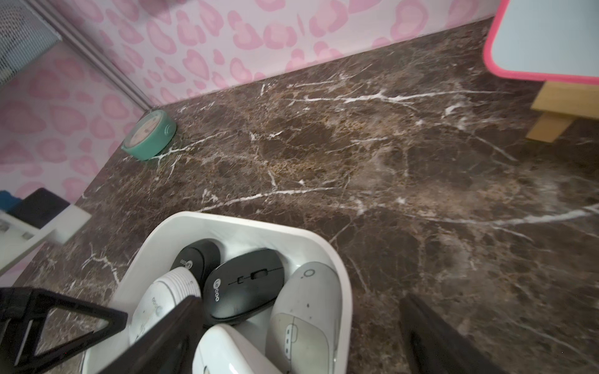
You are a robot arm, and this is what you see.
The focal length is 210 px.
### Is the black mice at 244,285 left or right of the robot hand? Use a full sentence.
From the hand's current position, the black mice at 244,285 is to the left.

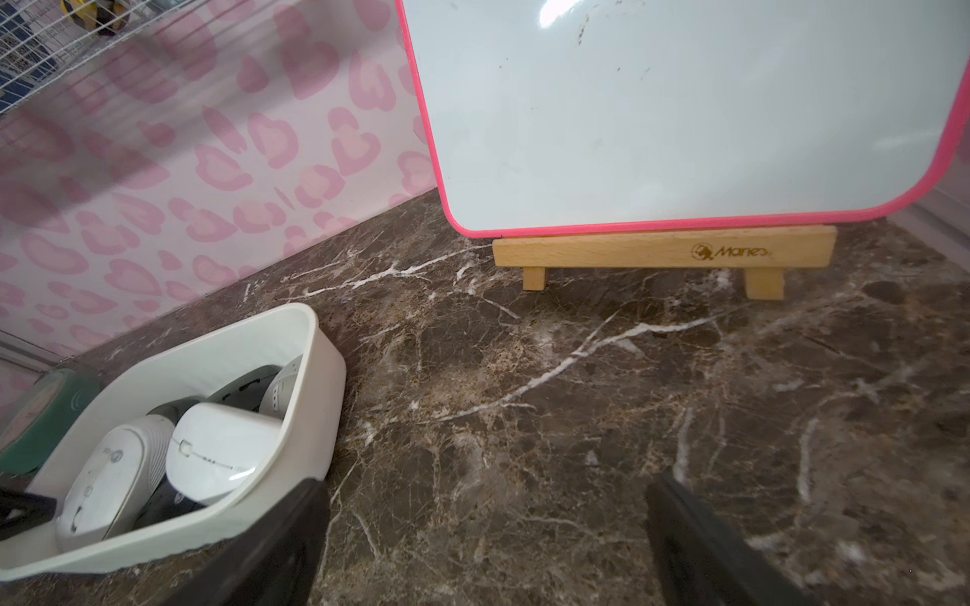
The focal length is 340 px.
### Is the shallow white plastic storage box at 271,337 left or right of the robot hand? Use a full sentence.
From the hand's current position, the shallow white plastic storage box at 271,337 is to the left.

